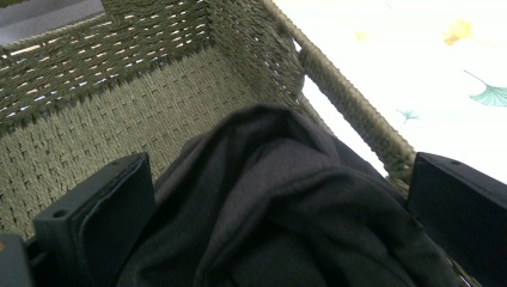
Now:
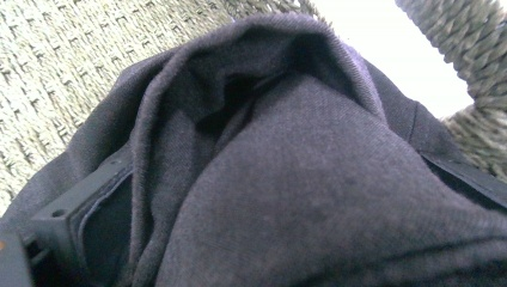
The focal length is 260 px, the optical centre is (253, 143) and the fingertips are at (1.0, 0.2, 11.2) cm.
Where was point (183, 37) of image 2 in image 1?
[221, 115]
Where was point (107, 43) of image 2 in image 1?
[170, 119]
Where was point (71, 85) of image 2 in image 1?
[146, 147]
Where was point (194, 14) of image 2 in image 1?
[229, 99]
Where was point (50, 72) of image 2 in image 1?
[134, 138]
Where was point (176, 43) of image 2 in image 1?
[216, 119]
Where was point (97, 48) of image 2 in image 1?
[164, 122]
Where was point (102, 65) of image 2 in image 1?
[166, 134]
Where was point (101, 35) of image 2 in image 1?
[167, 113]
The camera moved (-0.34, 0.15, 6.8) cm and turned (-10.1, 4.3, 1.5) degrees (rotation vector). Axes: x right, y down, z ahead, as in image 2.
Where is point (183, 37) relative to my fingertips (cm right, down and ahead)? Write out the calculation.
Same point in image 1: (221, 115)
Lens distortion: small
Corrected for the turn = (221, 115) rotated by (10.1, -4.3, -1.5) degrees = (198, 68)
Shift in y = 68 - 37 = 31 px
Pixels from centre = 68 - 143 = -75 px
Depth = (focal length * move down - pixels from centre * move ahead) / shift = (260 * 0.15 - (-75) * 6.8) / 31 = (39 - (-510)) / 31 = 549 / 31 = 17.7 cm
Right of the camera = (x - centre x) * depth / focal length = (183 - 253) * 17.7 / 260 = -4.8 cm
Down from the camera = (y - centre y) * depth / focal length = (37 - 143) * 17.7 / 260 = -7.2 cm
Offset = (right, down, depth) - fingertips = (-4.8, -7.2, 17.7) - (1.0, 0.2, 11.2) = (-5.8, -7.4, 6.5) cm
Would the fingertips close on that exact spot? no
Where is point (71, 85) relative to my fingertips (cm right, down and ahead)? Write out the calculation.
Same point in image 1: (146, 147)
Lens distortion: small
Corrected for the turn = (146, 147) rotated by (10.1, -4.3, -1.5) degrees = (120, 103)
Shift in x = 120 - 71 = 49 px
Pixels from centre = 120 - 253 = -133 px
Depth = (focal length * move right - pixels from centre * move ahead) / shift = (260 * (-0.34) - (-133) * 6.8) / 49 = (-88.4 - (-904.4)) / 49 = 816 / 49 = 16.7 cm
Right of the camera = (x - centre x) * depth / focal length = (71 - 253) * 16.7 / 260 = -11.7 cm
Down from the camera = (y - centre y) * depth / focal length = (85 - 143) * 16.7 / 260 = -3.7 cm
Offset = (right, down, depth) - fingertips = (-11.7, -3.7, 16.7) - (1.0, 0.2, 11.2) = (-12.7, -3.9, 5.5) cm
Would the fingertips close on that exact spot? no
